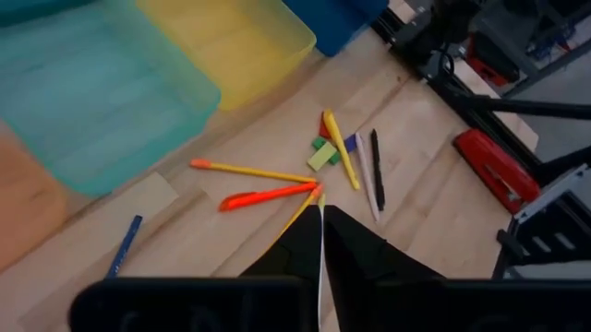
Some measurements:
Determine whether the dark pen seen at (377, 168) is positioned farther from the camera than the spot at (206, 254). (yes/no)
Answer:
yes
Determine whether the spot at (563, 105) is positioned farther from the camera than the thicker red-orange crayon seen at (266, 195). (yes/no)
Answer:
yes
Determine whether the spot at (379, 77) is positioned farther from the camera than the spot at (228, 259). (yes/no)
Answer:
yes
Determine whether the spot at (17, 221) is positioned farther from the camera than the spot at (439, 158). (yes/no)
Answer:
no
Can you measure the thicker red-orange crayon seen at (266, 195) to the dark pen seen at (377, 168) in cm? Reply in plain English.
Answer:
Measured in 3D, the distance from the thicker red-orange crayon seen at (266, 195) to the dark pen seen at (377, 168) is 20.0 cm.
How far do you reckon the spot at (206, 254) is from the spot at (298, 272) in cm? Reply in plain English.
Answer:
Between the spot at (206, 254) and the spot at (298, 272), the distance is 31.2 cm.
